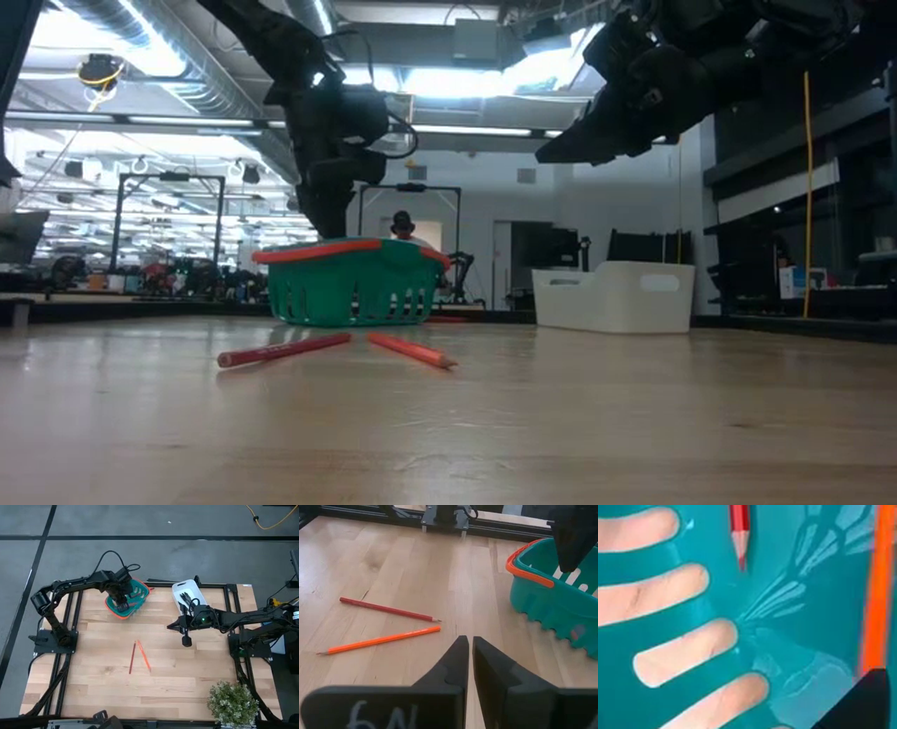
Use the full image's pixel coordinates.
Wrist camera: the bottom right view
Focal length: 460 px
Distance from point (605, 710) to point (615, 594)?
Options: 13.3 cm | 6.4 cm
6.4 cm

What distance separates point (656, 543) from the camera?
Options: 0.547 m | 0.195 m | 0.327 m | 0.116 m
0.195 m

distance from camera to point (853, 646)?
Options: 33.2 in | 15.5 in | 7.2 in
7.2 in

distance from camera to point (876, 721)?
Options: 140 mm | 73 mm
73 mm

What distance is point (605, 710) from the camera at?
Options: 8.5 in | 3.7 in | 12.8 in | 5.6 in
5.6 in

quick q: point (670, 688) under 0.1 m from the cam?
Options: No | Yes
No

